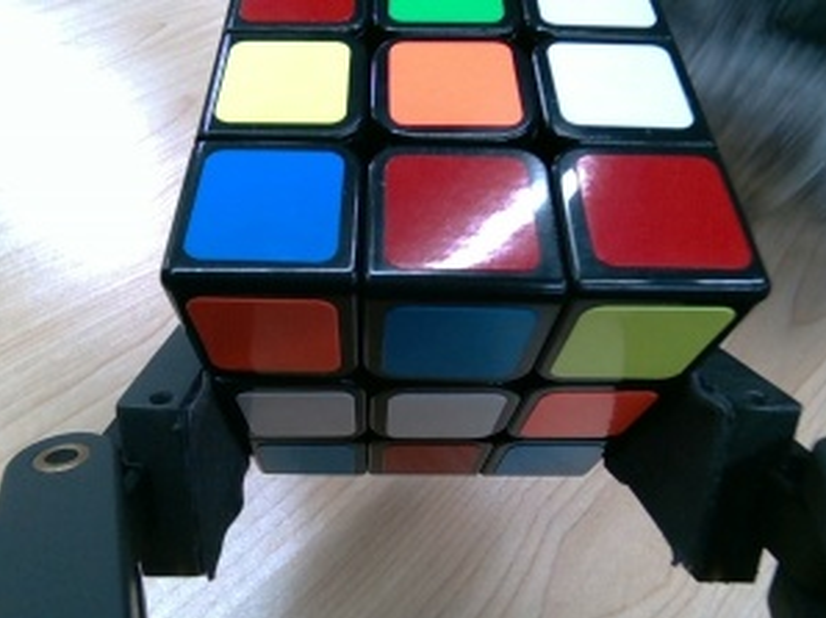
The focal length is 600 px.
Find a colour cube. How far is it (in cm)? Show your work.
Position in the image: (464, 261)
Edges: (170, 238), (749, 238)
Size in the image = 749 - 170 = 579 px
Real size: about 6.2 cm
Distance = focal length * real size / size in the image = 600 * 6.2 / 579 = 6.4 cm
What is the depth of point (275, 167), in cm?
6.8
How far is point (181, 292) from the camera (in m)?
0.063
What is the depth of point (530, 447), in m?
0.096
